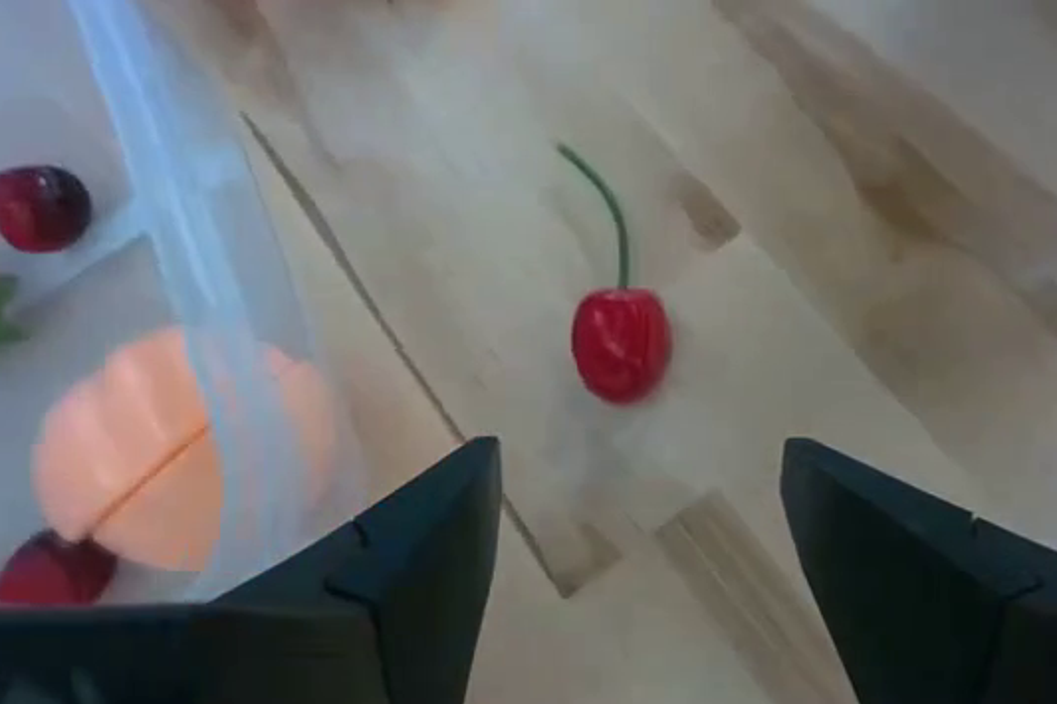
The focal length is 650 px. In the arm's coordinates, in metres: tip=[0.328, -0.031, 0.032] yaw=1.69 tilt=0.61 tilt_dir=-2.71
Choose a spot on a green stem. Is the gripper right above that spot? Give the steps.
Green stem: at (623, 240)
Spot straight below the gripper: (681, 476)
Offset right in the image ≈ -0.013 m
Offset up in the image ≈ 0.057 m
Image right, in the arm's axes = (cos(yaw), sin(yaw)) = (cos(1.69), sin(1.69)) = (-0.119, 0.993)
Image up, in the arm's axes = (-sin(yaw), cos(yaw)) = (-0.993, -0.119)
Move = offset right × image right + offset up × image up = -0.013 × (-0.119, 0.993) + 0.057 × (-0.993, -0.119) = (-0.055, -0.020) m
New position = tip + move = (0.328, -0.031) + (-0.055, -0.020) = (0.273, -0.051) m
Length of the move = √((-0.055)² + (-0.020)²) = 0.059 m
Lined up (within 0.02 m)? 0.059 ≥ 0.02, so no
